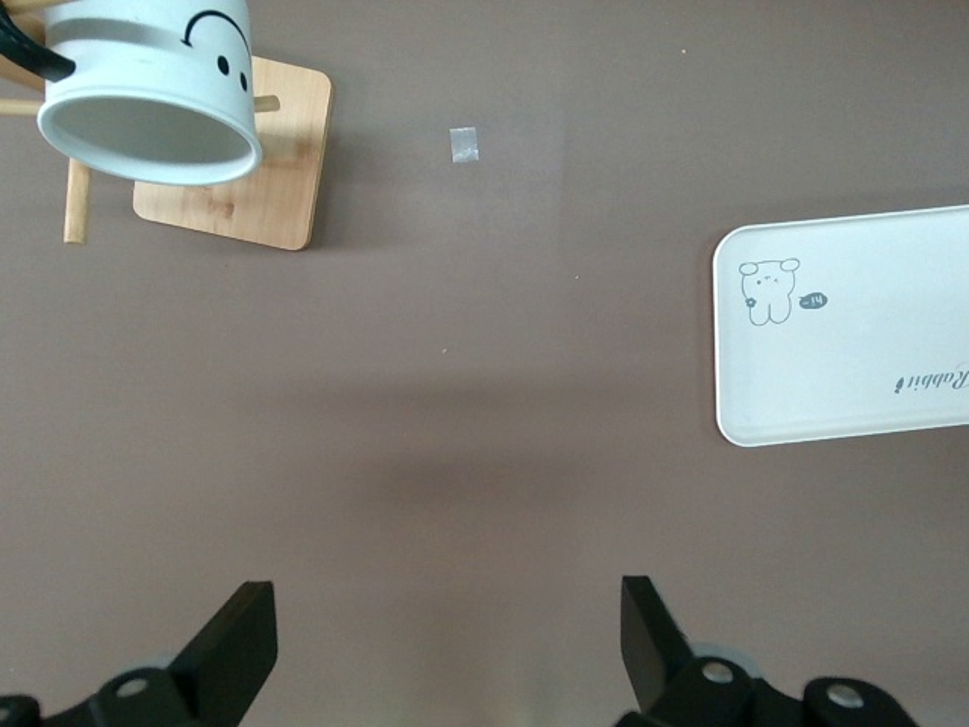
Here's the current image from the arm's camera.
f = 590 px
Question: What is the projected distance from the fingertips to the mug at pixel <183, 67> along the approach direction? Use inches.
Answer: 4.2 inches along the approach axis.

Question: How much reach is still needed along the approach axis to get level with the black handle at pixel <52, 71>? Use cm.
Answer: It's 8.8 centimeters.

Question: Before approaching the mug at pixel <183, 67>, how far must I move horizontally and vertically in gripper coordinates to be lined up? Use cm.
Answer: Move the gripper 12.4 centimeters left and 18.6 centimeters up.

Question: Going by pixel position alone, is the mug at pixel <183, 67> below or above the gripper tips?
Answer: In the image, the mug at pixel <183, 67> is above the gripper tips.

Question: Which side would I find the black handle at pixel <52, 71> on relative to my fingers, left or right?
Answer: I'm going with left.

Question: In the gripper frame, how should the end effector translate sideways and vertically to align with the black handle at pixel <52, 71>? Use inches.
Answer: You'd move 6.6 inches left and 6.9 inches up.

